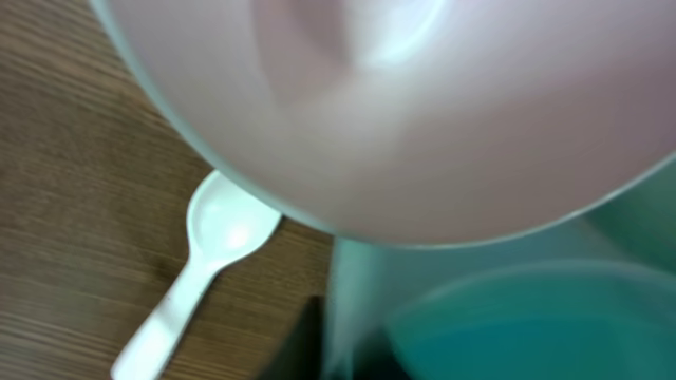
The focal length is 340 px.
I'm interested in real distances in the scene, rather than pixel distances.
the spot at 288,325–the spot at 73,356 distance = 0.114m
the spot at 261,257–the spot at 248,357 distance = 0.070m
the spot at 111,101–the spot at 112,317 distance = 0.109m
camera-to-spot at 88,149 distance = 0.126m
